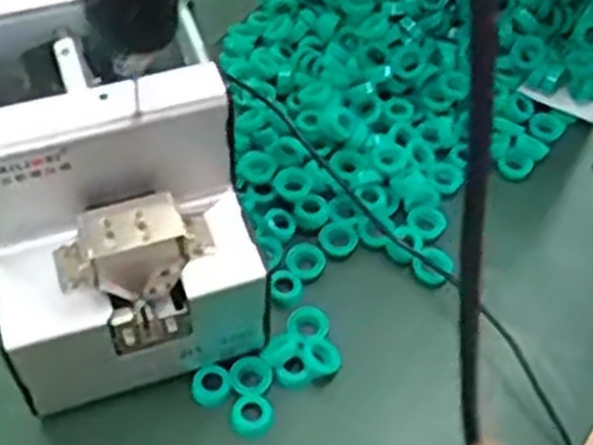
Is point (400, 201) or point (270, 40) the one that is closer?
point (400, 201)

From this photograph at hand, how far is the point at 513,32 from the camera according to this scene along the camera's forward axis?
0.57 meters

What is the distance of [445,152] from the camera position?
55.7 centimetres

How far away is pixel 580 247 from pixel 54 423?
0.32 m

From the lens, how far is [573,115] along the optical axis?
56.9 centimetres

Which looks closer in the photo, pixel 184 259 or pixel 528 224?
pixel 184 259

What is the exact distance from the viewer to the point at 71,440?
0.44 metres

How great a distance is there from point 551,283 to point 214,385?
0.20m

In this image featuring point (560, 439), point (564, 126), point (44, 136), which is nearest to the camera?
point (44, 136)

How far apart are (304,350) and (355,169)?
132 mm

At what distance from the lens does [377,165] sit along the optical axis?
52.7cm

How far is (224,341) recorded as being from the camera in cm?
44.0

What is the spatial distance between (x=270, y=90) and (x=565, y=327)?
24.4cm

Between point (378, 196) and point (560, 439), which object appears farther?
point (378, 196)

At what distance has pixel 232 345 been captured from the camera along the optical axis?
1.480 feet

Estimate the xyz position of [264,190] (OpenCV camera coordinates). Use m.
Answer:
(-0.020, -0.019, 0.532)

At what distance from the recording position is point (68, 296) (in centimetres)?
39.6

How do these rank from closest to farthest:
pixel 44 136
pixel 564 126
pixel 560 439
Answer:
pixel 44 136 → pixel 560 439 → pixel 564 126

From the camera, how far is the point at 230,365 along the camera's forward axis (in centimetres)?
46.2

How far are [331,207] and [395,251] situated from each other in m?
0.05

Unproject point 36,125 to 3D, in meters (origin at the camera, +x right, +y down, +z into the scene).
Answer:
(-0.114, -0.043, 0.377)

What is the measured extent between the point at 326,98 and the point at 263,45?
0.08 metres

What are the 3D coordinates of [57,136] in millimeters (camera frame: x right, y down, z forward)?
(-103, -37, 371)
